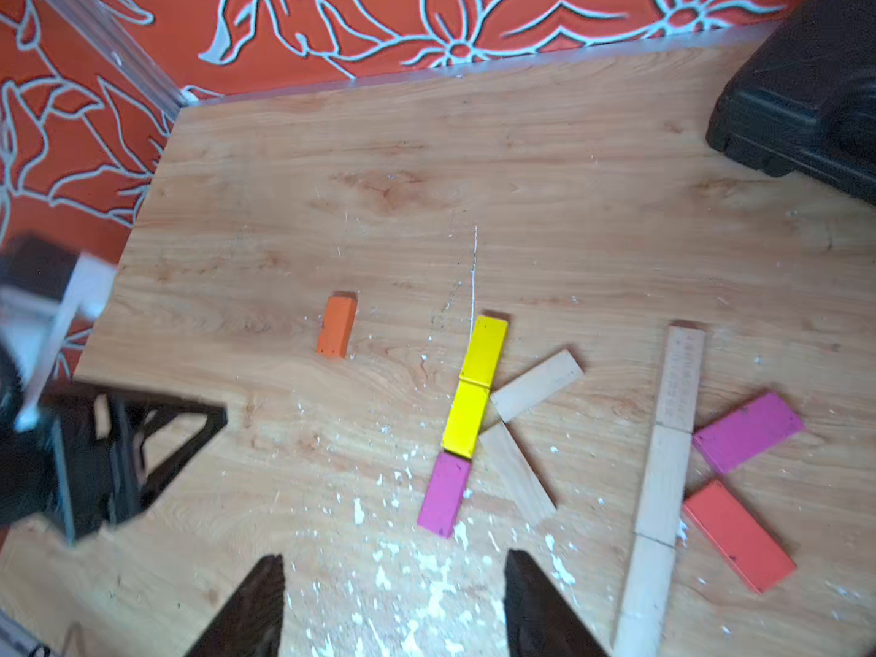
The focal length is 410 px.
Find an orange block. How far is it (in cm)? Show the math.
Pixel: (741, 540)
Endpoints: (720, 552), (756, 521)
Apparent size = √((756 - 720)² + (552 - 521)²) = 48 px
True size ≈ 3.0 cm
Distance = focal length · true size / apparent size = 410 · 3.0 / 48 = 25.6 cm
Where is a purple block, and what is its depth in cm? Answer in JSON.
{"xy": [762, 422], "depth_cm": 28.9}
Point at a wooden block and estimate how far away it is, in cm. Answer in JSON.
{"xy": [500, 451], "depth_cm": 34.5}
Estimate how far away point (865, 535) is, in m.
0.266
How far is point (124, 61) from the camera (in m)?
0.636
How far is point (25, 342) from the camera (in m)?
0.221
